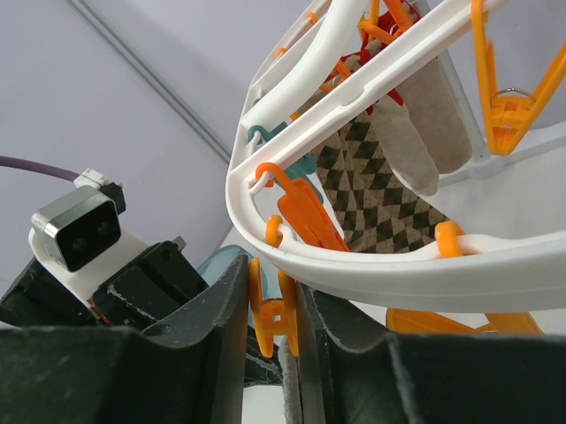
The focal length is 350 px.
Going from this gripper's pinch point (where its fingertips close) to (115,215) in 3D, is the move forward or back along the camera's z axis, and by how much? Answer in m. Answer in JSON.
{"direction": "forward", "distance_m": 0.077}

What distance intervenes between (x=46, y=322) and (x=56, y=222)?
11.4 cm

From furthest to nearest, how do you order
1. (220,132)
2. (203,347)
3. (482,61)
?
(220,132)
(482,61)
(203,347)

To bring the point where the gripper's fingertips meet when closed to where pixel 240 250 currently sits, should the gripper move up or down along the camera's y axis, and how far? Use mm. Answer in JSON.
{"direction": "down", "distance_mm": 52}

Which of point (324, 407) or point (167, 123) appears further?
point (167, 123)

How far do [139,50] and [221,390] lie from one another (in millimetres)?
980

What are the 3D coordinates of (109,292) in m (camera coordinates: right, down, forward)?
(-0.107, 0.048, 0.212)

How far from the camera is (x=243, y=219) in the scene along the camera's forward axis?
0.139m

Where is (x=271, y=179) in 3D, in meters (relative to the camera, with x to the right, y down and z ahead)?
(-0.006, -0.017, 0.167)

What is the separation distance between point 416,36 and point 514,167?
49.0cm

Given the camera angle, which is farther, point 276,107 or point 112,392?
point 276,107

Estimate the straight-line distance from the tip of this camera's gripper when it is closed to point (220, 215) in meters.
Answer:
0.949

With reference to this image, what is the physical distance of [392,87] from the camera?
0.485 feet

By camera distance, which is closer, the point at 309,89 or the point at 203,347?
the point at 203,347

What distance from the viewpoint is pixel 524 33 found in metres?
0.455

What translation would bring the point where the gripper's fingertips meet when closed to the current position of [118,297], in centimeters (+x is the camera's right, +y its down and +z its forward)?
(-9.6, 3.0, 6.0)

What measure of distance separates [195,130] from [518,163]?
805 millimetres

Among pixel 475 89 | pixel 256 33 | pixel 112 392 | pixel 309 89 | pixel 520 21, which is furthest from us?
pixel 256 33

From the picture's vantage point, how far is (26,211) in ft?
2.459

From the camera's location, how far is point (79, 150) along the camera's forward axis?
815 millimetres

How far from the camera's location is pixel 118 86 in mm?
872

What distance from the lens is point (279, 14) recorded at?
0.614m

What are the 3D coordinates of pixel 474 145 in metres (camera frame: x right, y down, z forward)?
(0.299, -0.109, 0.537)

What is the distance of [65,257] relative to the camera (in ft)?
0.672

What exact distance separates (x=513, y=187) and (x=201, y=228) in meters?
0.791

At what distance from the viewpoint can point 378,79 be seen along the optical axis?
0.485 ft

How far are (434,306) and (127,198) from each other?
916 millimetres
